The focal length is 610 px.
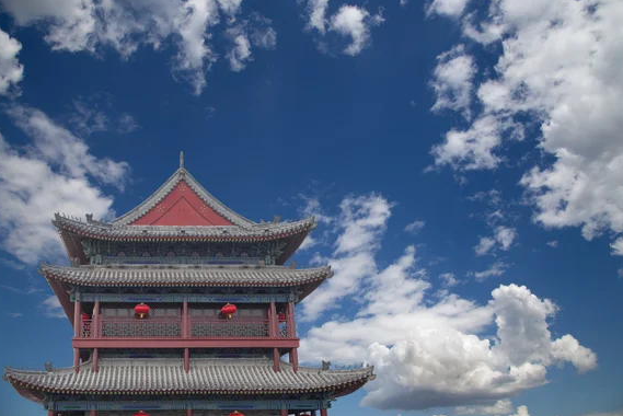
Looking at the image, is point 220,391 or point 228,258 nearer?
point 220,391

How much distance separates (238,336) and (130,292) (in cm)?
564

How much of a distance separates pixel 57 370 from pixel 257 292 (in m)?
9.70

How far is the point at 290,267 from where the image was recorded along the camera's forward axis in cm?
3157

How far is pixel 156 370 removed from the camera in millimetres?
27736

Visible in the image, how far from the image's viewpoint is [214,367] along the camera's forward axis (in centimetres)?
2853

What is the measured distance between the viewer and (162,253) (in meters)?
31.5

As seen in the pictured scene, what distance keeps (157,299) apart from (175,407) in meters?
5.46

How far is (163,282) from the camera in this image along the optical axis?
2853 centimetres

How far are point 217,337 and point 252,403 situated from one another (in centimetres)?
351

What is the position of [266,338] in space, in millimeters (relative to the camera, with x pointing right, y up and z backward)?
(-2149, -6256, -28958)

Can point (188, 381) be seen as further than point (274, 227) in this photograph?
No

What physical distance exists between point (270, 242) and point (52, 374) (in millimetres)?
12176

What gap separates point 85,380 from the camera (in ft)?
86.0

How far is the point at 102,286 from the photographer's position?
28603 mm

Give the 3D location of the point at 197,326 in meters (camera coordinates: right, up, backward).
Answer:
(-5.57, -5.82, -29.65)

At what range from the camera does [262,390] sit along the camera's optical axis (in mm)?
26177

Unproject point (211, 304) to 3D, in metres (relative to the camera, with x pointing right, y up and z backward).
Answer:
(-4.98, -4.84, -30.28)

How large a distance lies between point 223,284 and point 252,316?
2.60 m

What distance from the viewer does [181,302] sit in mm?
29563

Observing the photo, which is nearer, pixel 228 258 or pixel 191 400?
pixel 191 400
